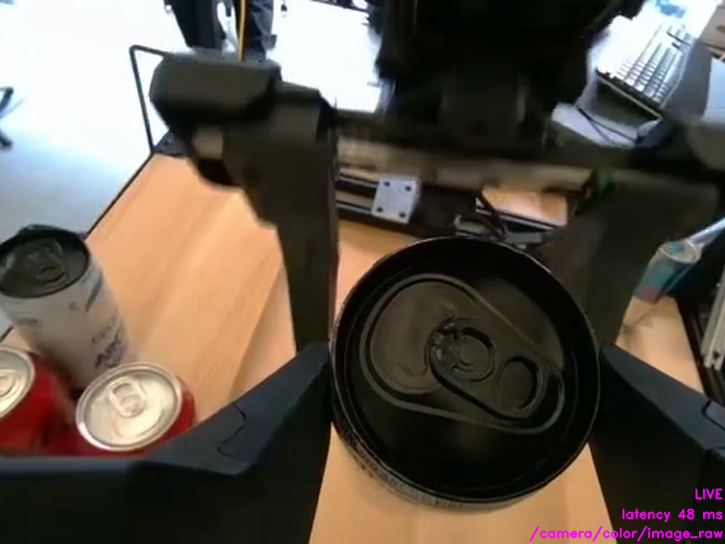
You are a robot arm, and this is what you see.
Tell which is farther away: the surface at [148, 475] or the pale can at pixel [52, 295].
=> pale can at pixel [52, 295]
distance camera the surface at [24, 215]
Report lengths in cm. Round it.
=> 172
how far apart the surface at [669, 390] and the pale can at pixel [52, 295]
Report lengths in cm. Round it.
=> 31
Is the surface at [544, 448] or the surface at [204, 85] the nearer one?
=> surface at [544, 448]
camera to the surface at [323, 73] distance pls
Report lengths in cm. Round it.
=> 88
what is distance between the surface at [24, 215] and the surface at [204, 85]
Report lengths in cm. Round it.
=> 193
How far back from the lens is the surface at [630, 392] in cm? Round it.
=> 8
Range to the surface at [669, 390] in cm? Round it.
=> 7
